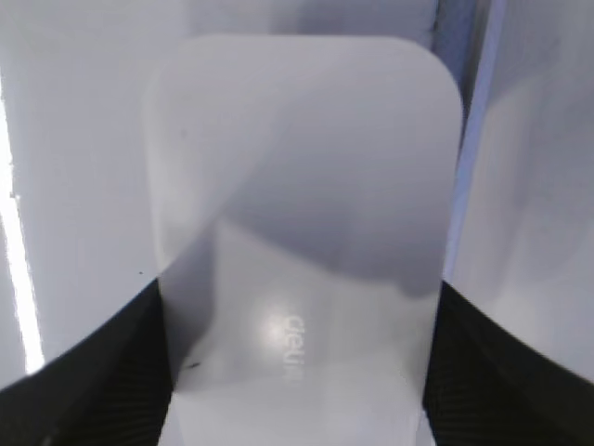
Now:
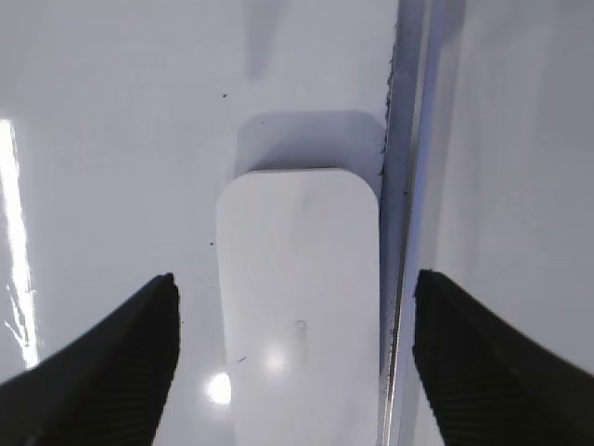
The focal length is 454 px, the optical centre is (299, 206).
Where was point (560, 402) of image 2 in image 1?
on the gripper
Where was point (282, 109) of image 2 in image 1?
out of view
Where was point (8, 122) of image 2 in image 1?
out of view
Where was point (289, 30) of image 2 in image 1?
out of view
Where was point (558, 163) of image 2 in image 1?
out of view
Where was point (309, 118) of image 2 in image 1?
out of view
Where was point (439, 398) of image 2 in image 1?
on the gripper
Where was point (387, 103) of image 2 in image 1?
out of view
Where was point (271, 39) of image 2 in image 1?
out of view
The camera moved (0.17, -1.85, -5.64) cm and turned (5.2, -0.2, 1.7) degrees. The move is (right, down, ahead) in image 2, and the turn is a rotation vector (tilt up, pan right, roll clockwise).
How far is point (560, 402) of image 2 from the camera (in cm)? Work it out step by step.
In image 1: it moves with the camera, so can't triangulate
Depth ≈ 6.6 cm
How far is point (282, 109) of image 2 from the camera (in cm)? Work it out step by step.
In image 1: out of view, so can't triangulate
Depth ≈ 17.5 cm
